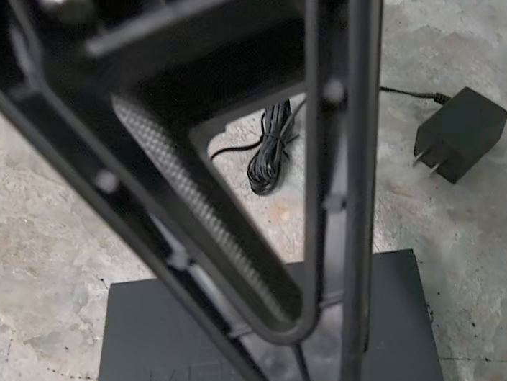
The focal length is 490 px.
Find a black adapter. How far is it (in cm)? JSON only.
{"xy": [464, 128], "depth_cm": 29.9}
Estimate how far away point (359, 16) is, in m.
0.064
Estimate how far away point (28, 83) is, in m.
0.068
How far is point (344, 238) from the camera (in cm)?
7.6
